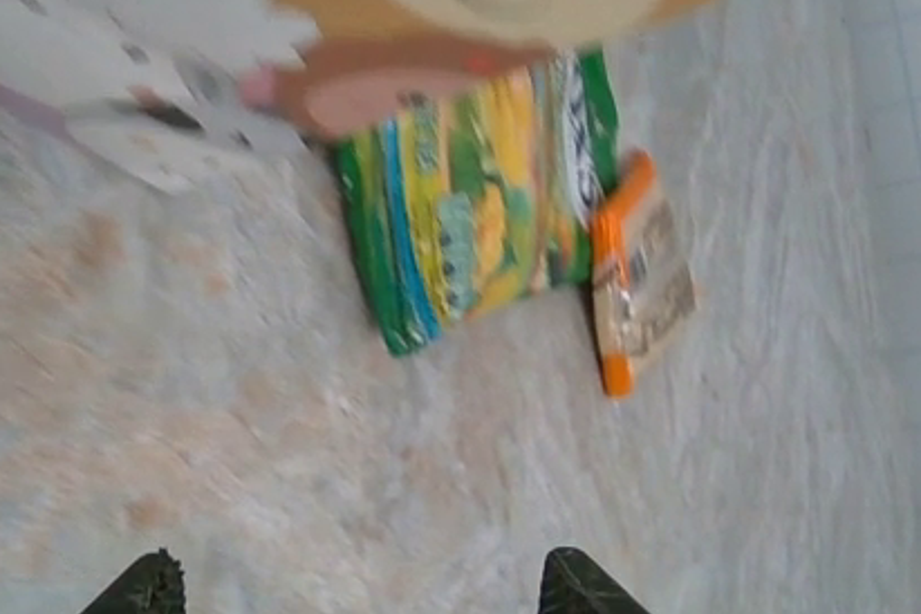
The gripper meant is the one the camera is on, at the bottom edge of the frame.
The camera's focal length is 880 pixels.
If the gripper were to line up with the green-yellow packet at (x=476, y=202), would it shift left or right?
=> right
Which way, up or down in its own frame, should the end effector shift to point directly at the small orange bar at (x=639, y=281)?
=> down
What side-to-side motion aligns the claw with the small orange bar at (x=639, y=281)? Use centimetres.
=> 11.2 centimetres to the right
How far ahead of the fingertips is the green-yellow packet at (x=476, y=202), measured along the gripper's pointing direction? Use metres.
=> 0.171 metres
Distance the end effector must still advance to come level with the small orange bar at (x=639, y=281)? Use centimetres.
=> 24.0 centimetres
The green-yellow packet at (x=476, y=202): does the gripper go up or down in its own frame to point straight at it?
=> down
